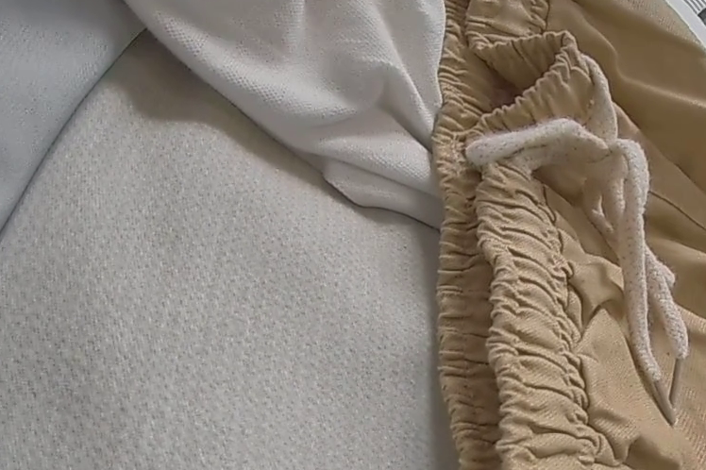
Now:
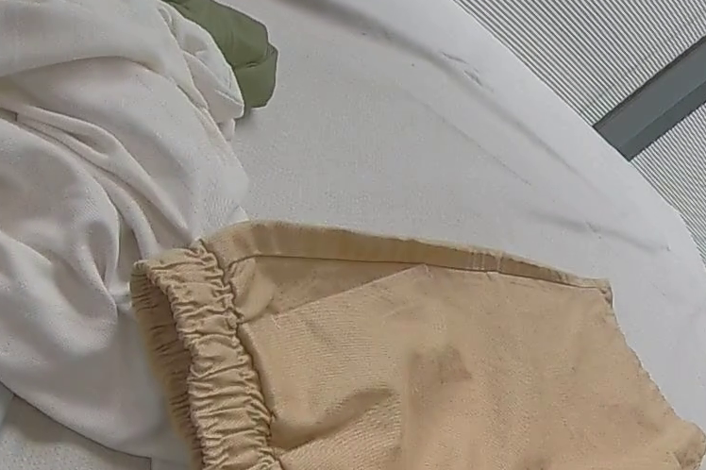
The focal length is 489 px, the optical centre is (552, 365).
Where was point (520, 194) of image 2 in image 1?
hidden
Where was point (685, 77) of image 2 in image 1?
out of view
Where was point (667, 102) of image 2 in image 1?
out of view
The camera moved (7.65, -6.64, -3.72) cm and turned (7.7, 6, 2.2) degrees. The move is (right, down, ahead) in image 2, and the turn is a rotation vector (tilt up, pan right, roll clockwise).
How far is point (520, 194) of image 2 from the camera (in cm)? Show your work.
Same point in image 1: hidden, so can't triangulate
Estimated depth: about 52.2 cm
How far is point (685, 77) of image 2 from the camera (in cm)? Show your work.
Same point in image 1: out of view, so can't triangulate
Estimated depth: about 126.4 cm
